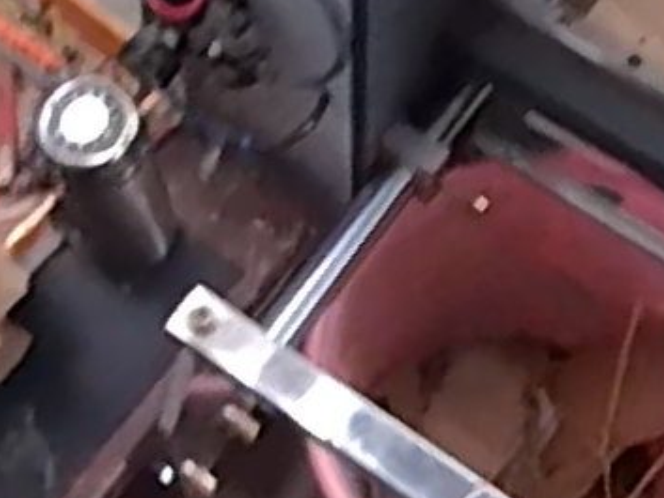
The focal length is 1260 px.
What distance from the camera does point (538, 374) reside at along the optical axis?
4.804 ft

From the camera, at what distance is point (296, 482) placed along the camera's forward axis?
1.44 metres

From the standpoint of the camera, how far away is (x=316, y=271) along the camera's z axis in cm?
99.9

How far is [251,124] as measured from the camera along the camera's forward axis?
93.5cm

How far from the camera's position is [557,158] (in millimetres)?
1090

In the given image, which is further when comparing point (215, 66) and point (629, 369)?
point (629, 369)

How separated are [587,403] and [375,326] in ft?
0.81

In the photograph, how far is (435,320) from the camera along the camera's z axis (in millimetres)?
1359

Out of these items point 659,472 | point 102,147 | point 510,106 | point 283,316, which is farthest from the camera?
point 659,472

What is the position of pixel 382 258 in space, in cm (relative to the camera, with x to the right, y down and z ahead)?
(4.8, 0.9, 119.2)

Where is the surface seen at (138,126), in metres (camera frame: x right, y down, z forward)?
(-0.133, -0.084, 0.867)

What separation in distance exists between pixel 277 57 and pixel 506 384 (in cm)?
68.1

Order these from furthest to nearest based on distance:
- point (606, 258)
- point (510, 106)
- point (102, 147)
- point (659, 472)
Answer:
1. point (606, 258)
2. point (659, 472)
3. point (510, 106)
4. point (102, 147)

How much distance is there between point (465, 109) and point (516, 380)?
1.615 ft

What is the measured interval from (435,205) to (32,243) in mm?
367

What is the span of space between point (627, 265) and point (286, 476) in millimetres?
458

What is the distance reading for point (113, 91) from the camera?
0.87m

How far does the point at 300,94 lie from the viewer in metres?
0.90

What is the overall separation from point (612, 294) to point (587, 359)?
0.09 metres

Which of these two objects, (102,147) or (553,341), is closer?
(102,147)

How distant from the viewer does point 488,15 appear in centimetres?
100.9

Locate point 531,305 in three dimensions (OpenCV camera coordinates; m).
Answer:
(0.226, 0.064, 1.423)

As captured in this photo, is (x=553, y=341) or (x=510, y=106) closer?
(x=510, y=106)
